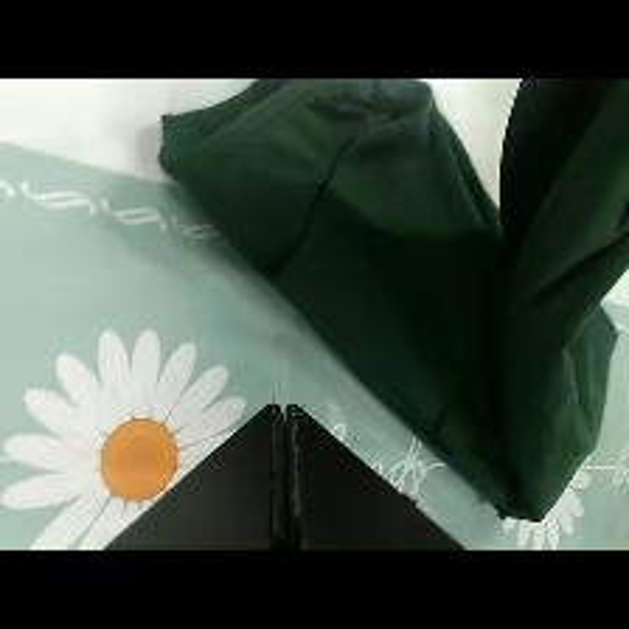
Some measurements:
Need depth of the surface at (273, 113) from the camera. That's 35.1 cm.
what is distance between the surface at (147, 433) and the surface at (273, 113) ~17.5 cm
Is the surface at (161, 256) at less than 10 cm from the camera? no
